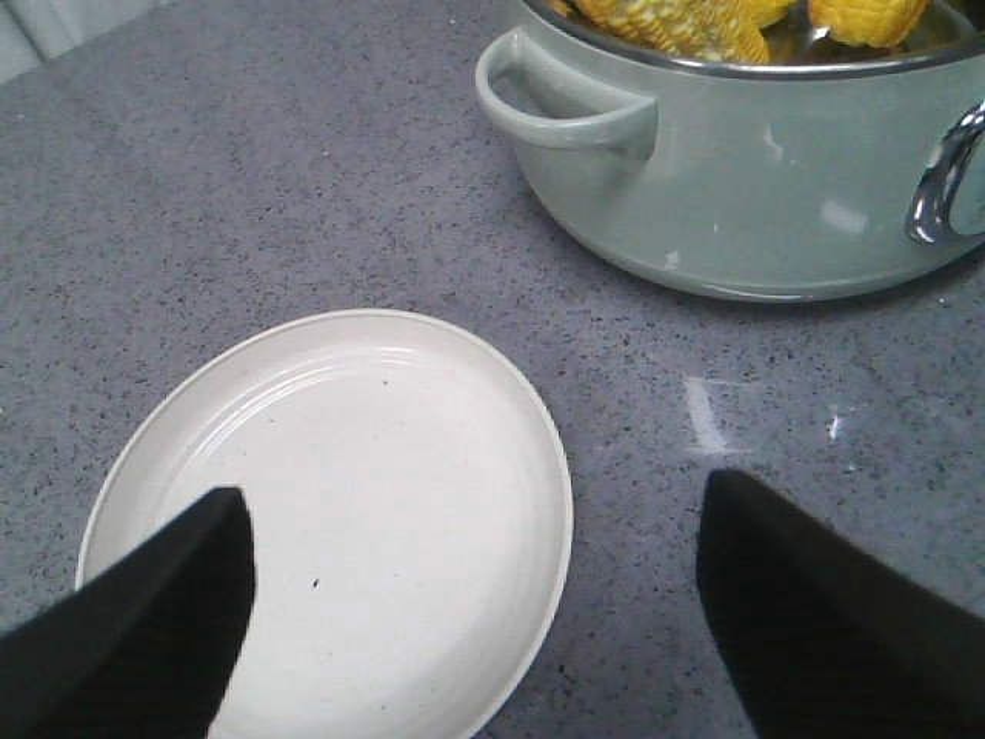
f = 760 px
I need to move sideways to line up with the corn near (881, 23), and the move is 0.18 metres right.
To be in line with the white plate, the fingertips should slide 0.03 metres left.
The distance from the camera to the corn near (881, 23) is 0.33 metres.
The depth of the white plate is 0.33 metres.
